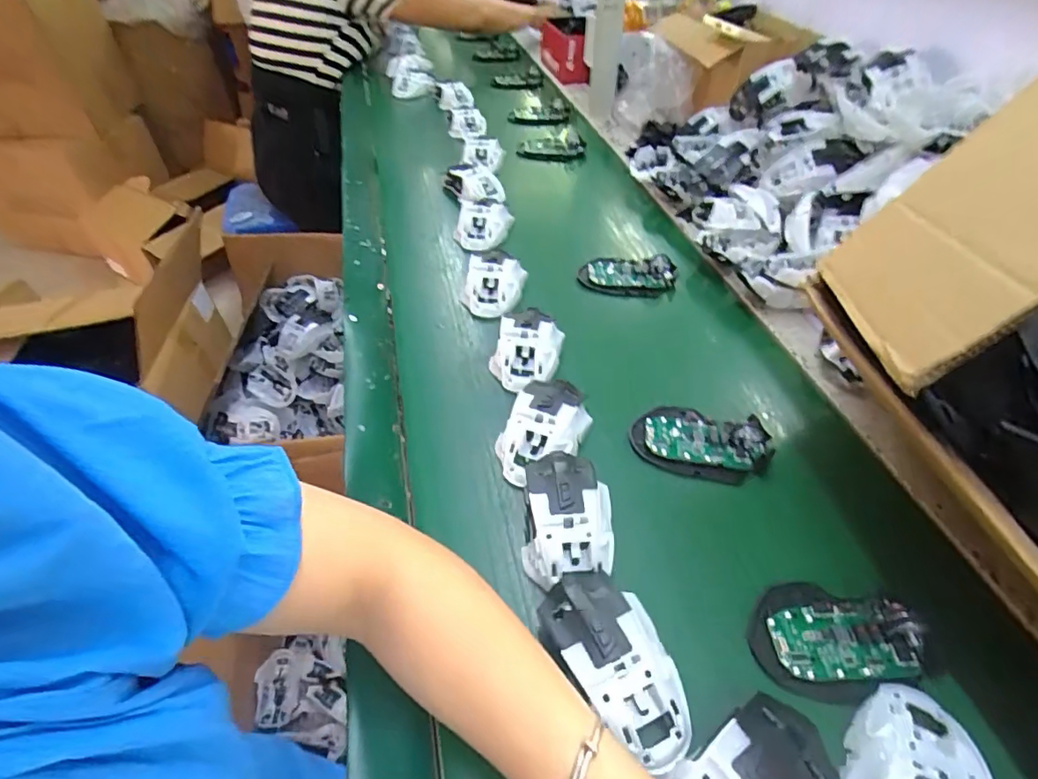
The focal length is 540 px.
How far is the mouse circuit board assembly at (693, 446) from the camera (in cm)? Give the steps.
Edge pixels: (628, 437), (775, 451)
Actual size ~ 12.9 cm
Apparent size = sqrt((775 - 628)**2 + (451 - 437)**2) = 148 px
Depth = focal length * actual size / apparent size = 540 * 12.9 / 148 = 47.1 cm
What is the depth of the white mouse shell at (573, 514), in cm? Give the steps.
Edge pixels: (549, 454), (549, 590)
Actual size ~ 10.4 cm
Apparent size = 590 - 454 = 136 px
Depth = focal length * actual size / apparent size = 540 * 10.4 / 136 = 41.3 cm
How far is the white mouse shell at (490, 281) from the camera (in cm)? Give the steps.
Edge pixels: (495, 251), (495, 319)
Actual size ~ 8.0 cm
Apparent size = 319 - 251 = 68 px
Depth = focal length * actual size / apparent size = 540 * 8.0 / 68 = 63.5 cm
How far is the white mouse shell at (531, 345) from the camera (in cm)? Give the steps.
Edge pixels: (516, 312), (516, 393)
Actual size ~ 8.3 cm
Apparent size = 393 - 312 = 81 px
Depth = focal length * actual size / apparent size = 540 * 8.3 / 81 = 55.3 cm
